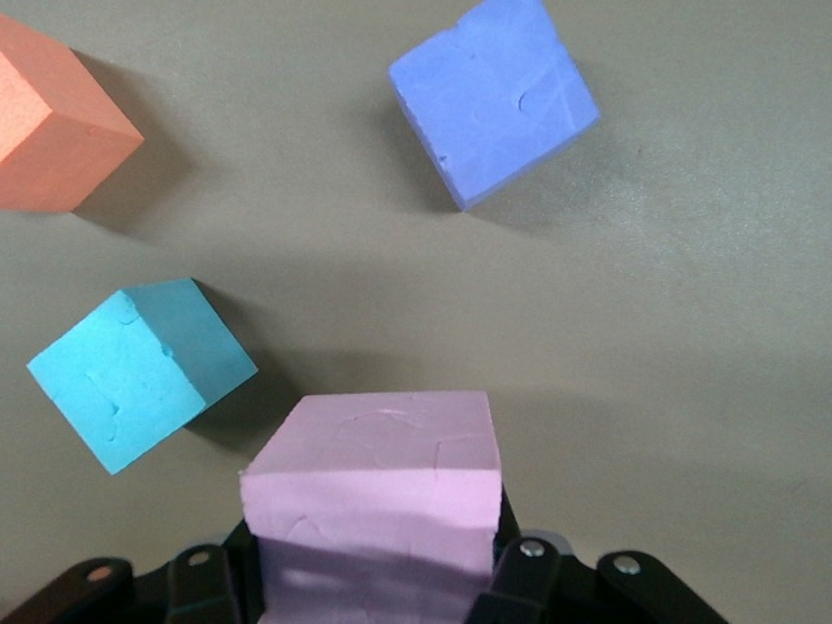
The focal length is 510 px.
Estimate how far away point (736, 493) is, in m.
0.258
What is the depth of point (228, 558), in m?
0.111
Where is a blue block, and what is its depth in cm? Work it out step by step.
Position in the image: (492, 91)
Endpoints: (421, 139), (565, 48)
Apparent span = √((565 − 421)² + (139 − 48)²) = 170 px
Physical span ≈ 6.2 cm
Depth = focal length × physical span ÷ apparent span = 510 × 6.2 ÷ 170 = 18.6 cm
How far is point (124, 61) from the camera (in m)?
0.252
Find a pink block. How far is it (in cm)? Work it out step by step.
Position in the image: (371, 494)
Endpoints: (243, 507), (499, 507)
Apparent span = 499 − 243 = 256 px
Physical span ≈ 6.1 cm
Depth = focal length × physical span ÷ apparent span = 510 × 6.1 ÷ 256 = 12.2 cm
